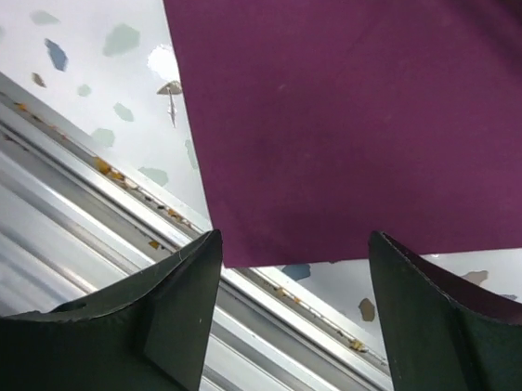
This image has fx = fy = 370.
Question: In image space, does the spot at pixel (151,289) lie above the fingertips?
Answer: No.

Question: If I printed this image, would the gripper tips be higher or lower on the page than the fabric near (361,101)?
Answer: Lower.

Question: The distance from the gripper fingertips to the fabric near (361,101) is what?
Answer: 69 millimetres.

